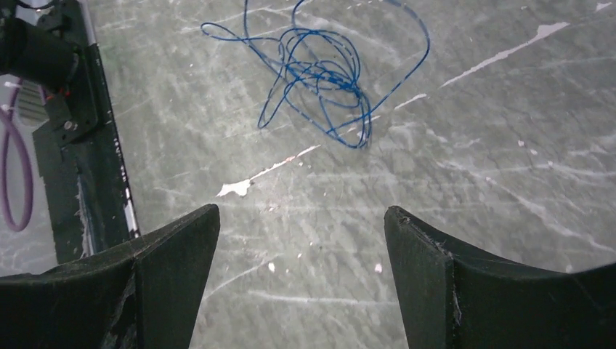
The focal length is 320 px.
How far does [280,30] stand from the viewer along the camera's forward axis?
0.317 meters

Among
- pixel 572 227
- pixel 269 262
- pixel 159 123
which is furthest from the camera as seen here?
pixel 159 123

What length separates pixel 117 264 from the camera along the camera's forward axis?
0.255 feet

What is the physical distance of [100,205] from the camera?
0.357 meters

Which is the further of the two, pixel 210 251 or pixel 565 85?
pixel 565 85

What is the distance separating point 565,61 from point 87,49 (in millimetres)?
512

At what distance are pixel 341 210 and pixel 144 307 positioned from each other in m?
0.201

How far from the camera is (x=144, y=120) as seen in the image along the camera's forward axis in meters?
0.357

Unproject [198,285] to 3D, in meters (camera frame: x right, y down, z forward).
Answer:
(-0.045, 0.043, 0.121)

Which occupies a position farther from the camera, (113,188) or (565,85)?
(113,188)

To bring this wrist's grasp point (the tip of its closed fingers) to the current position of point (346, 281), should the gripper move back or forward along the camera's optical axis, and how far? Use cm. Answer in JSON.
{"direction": "forward", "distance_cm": 11.3}

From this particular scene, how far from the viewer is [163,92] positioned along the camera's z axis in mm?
354

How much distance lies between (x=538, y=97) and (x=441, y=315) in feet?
0.745

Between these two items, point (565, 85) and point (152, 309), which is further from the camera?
point (565, 85)

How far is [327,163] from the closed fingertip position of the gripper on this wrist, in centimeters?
13.7

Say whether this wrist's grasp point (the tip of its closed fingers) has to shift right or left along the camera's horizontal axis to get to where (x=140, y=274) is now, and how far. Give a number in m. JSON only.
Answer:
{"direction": "left", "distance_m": 0.039}

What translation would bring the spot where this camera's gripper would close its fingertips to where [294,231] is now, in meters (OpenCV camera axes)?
(-0.011, 0.034, 0.133)

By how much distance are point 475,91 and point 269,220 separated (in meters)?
0.207

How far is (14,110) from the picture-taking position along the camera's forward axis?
425 mm

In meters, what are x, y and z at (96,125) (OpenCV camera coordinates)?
(-0.255, -0.056, 0.367)

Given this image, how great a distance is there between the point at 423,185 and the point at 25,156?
19.33 inches

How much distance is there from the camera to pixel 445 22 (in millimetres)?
267

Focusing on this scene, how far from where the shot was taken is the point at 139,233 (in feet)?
1.102

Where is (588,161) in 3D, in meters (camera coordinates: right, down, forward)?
(0.196, -0.009, 0.222)

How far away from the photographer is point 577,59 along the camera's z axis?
233 mm

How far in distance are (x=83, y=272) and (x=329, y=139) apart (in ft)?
0.755

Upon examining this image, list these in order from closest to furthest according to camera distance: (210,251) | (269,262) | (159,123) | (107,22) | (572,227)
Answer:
1. (210,251)
2. (572,227)
3. (269,262)
4. (159,123)
5. (107,22)
